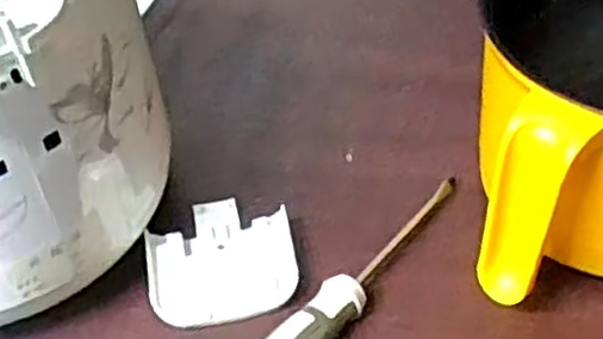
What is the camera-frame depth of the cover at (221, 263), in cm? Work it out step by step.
Edge pixels: (145, 262), (298, 263)
Physical size parallel to the image plane ~ 8.2 cm
Size in the image = sqrt((298 - 145)**2 + (263 - 262)**2) = 153 px
Focal length ~ 870 px
Depth = focal length * physical size / size in the image = 870 * 8.2 / 153 = 46.6 cm
